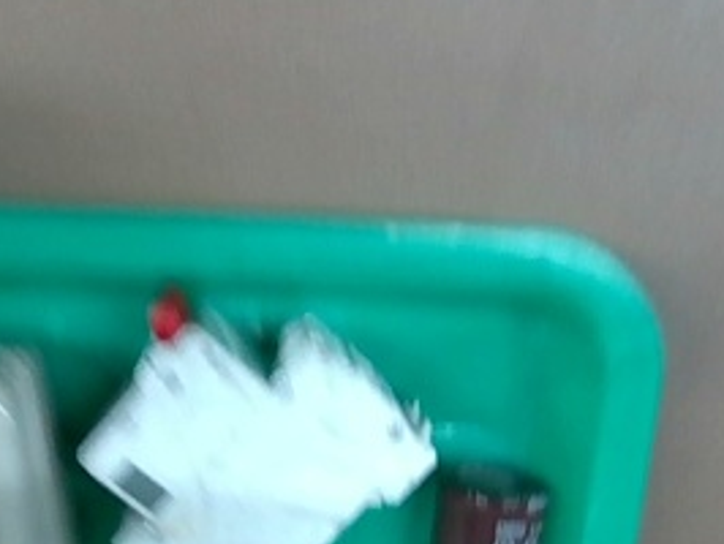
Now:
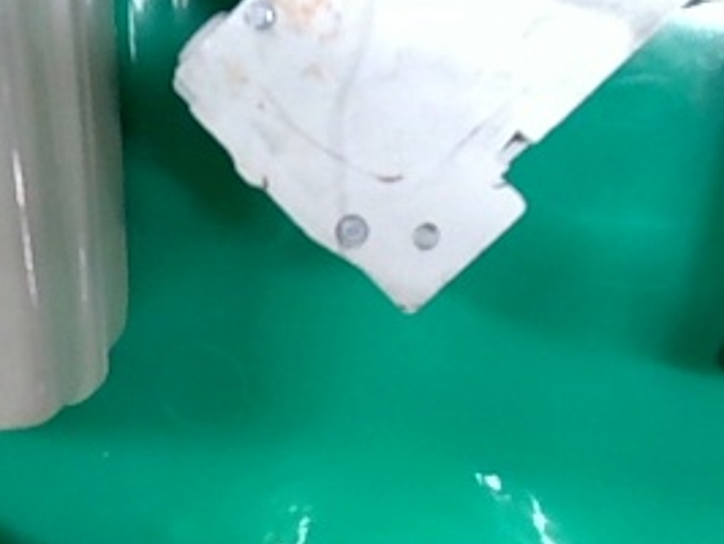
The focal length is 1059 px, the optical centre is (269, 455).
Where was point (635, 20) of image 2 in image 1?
[334, 523]
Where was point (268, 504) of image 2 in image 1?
out of view
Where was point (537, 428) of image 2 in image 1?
out of view
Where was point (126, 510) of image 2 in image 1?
out of view
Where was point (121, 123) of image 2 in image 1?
out of view
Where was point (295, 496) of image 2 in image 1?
out of view
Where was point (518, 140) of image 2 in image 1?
out of view
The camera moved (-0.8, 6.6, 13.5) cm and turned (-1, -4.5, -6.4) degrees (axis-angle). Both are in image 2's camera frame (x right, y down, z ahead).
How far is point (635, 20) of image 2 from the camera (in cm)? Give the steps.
In image 1: (334, 523)
Lens distortion: small
Corrected for the turn = (334, 523) rotated by (1, 4.5, 6.4) degrees = (411, 516)
Shift in y = 516 - 20 = 496 px
Pixels from centre = 516 - 455 = 61 px
Depth = (focal length * move down - pixels from centre * move ahead) / shift = (1059 * 6.6 - 61 * 13.5) / 496 = (6989.4 - 823.5) / 496 = 6165.9 / 496 = 12.4 cm
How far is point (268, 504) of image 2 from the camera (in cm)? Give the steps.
In image 1: out of view, so can't triangulate
Depth by eye ≈ 18.6 cm
